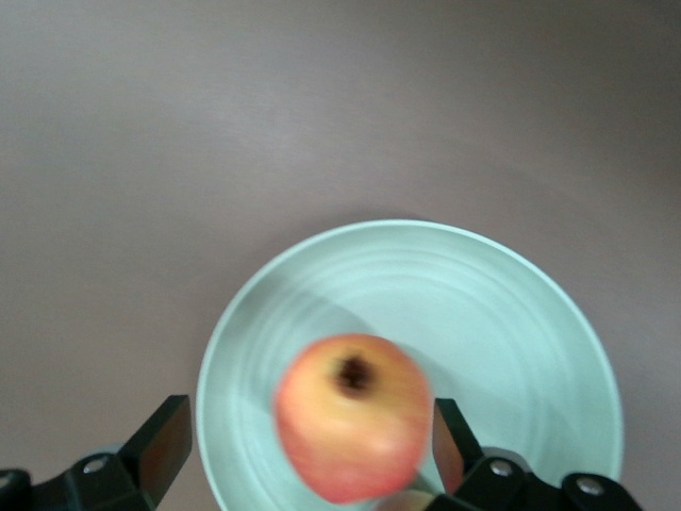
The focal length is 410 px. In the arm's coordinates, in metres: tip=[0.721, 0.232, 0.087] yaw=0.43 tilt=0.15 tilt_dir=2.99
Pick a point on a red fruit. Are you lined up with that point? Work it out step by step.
Red fruit: at (356, 431)
Spot straight below the gripper: (327, 381)
Gap right in the image ≈ 0.014 m
Gap up in the image ≈ -0.020 m
Image right, in the arm's axes = (cos(yaw), sin(yaw)) = (cos(0.43), sin(0.43)) = (0.909, 0.417)
Image up, in the arm's axes = (-sin(yaw), cos(yaw)) = (-0.417, 0.909)
Move = gap right · image right + gap up · image up = 0.014 · (0.909, 0.417) + (-0.020) · (-0.417, 0.909) = (0.021, -0.012) m
Target = tip + move = (0.721, 0.232) + (0.021, -0.012) = (0.742, 0.220) m
Distance to move = √(0.021² + (-0.012)²) = 0.024 m
Lined up (within 0.02 m)? 0.024 ≥ 0.02, so no
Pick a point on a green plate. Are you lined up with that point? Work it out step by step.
Green plate: at (500, 320)
Spot straight below the gripper: (327, 381)
Gap right in the image ≈ 0.092 m
Gap up in the image ≈ 0.020 m
Image right, in the arm's axes = (cos(yaw), sin(yaw)) = (cos(0.43), sin(0.43)) = (0.909, 0.417)
Image up, in the arm's axes = (-sin(yaw), cos(yaw)) = (-0.417, 0.909)
Move = gap right · image right + gap up · image up = 0.092 · (0.909, 0.417) + 0.020 · (-0.417, 0.909) = (0.075, 0.057) m
Target = tip + move = (0.721, 0.232) + (0.075, 0.057) = (0.796, 0.289) m
Distance to move = √(0.075² + 0.057²) = 0.094 m
Lined up (within 0.02 m)? 0.094 ≥ 0.02, so no
